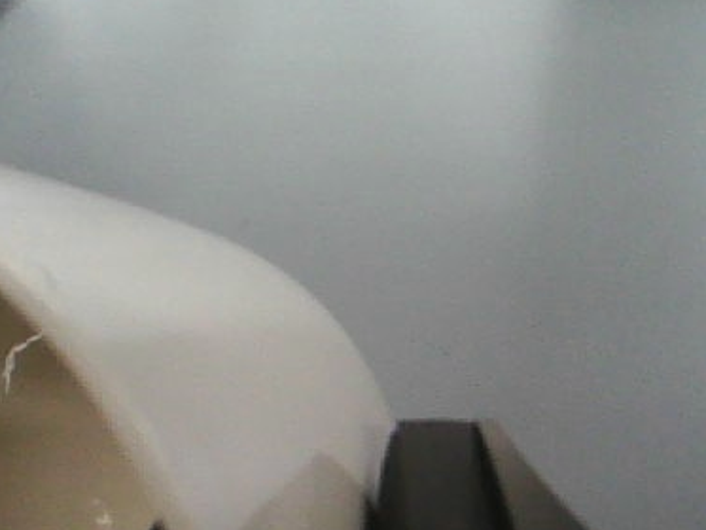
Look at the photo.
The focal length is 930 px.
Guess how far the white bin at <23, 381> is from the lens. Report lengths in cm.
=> roughly 16.8 cm
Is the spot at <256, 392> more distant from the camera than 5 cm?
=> yes
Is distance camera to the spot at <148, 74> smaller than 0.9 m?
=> no
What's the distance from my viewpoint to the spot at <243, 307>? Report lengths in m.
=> roughly 0.121 m
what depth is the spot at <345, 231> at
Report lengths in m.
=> roughly 1.638 m
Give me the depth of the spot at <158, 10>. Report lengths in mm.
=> roughly 2315 mm
